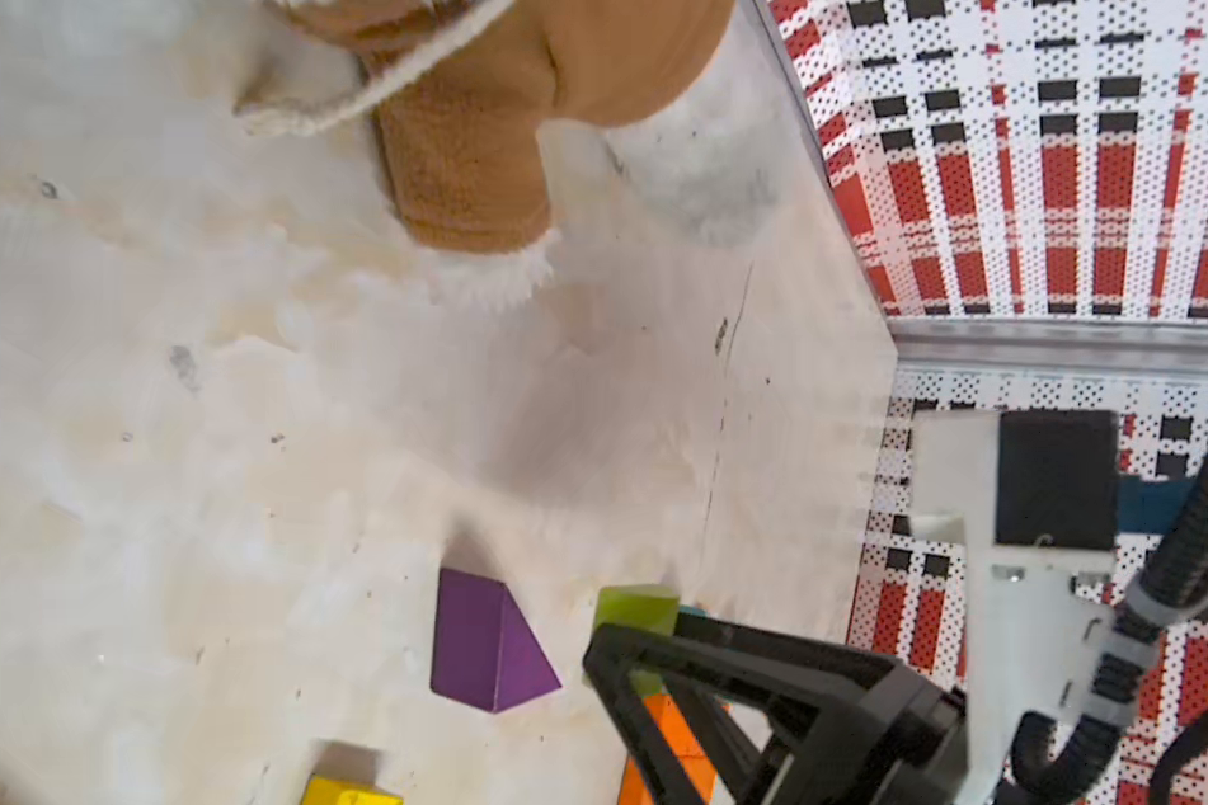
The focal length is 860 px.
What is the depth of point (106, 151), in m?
0.185
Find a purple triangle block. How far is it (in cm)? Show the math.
Position in the image: (489, 659)
Edge pixels: (492, 712), (503, 584)
Apparent size = sqrt((503 - 492)^2 + (712 - 584)^2) = 128 px
Actual size ≈ 4.0 cm
Depth = focal length * actual size / apparent size = 860 * 4.0 / 128 = 26.9 cm
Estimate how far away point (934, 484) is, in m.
0.217
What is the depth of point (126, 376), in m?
0.194
